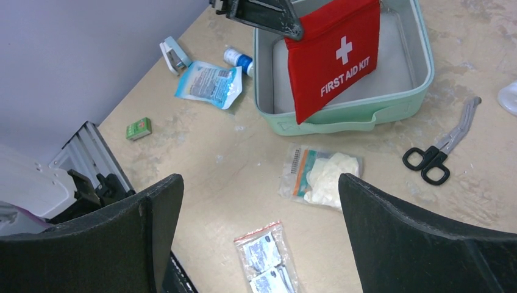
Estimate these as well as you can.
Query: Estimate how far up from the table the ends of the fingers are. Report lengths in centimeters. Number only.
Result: 29.0
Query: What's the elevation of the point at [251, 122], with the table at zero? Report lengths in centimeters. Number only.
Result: 0.0
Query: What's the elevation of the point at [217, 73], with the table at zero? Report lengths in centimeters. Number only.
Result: 2.0
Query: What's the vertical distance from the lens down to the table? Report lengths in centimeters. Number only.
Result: 42.6
